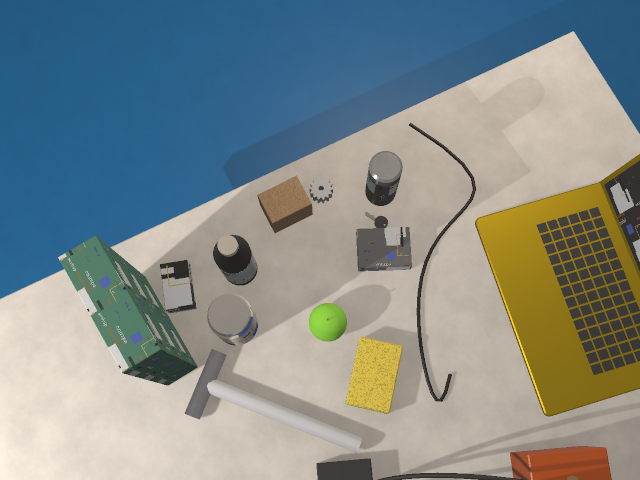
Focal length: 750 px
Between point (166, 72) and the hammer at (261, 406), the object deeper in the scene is point (166, 72).
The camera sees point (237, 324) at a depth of 44.7in.
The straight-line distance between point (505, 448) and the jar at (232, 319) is 19.0in.
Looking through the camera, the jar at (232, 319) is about 44.8in away.
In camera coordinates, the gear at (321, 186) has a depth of 50.8in.
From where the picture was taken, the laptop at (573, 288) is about 49.2in away.
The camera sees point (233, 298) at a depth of 45.1in.
